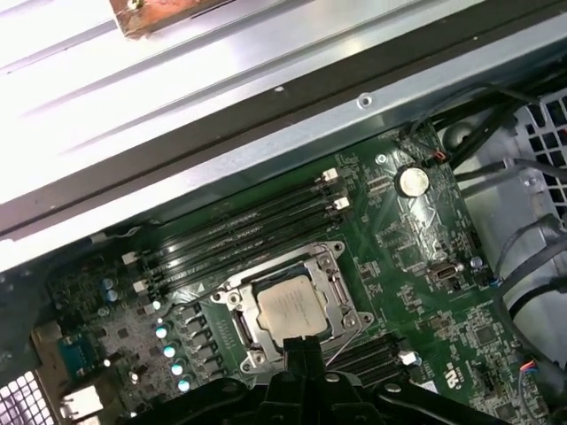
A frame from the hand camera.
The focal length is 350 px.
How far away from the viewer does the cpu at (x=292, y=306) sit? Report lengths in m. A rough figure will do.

0.24 m.

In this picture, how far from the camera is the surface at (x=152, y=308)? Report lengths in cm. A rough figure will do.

25 cm.

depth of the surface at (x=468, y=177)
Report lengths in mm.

263 mm.

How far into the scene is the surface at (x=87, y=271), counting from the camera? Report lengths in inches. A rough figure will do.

10 in.

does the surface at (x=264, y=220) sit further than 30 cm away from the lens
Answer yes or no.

No.

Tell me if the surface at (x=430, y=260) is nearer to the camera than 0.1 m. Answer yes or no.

No.

